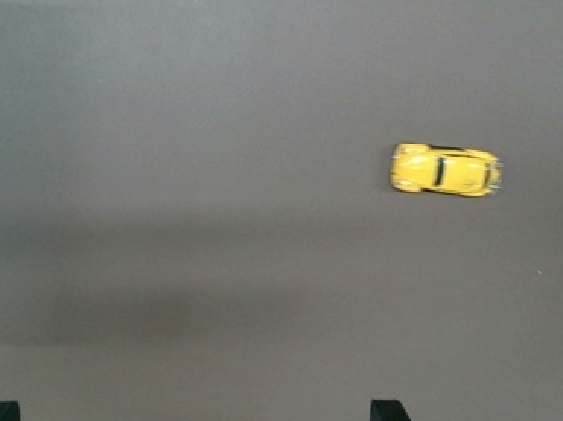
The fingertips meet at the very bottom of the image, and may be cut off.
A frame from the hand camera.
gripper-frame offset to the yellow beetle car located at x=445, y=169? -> Right: 208 millimeters, up: 45 millimeters, forward: 395 millimeters.
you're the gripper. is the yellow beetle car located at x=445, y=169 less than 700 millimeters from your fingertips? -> Yep.
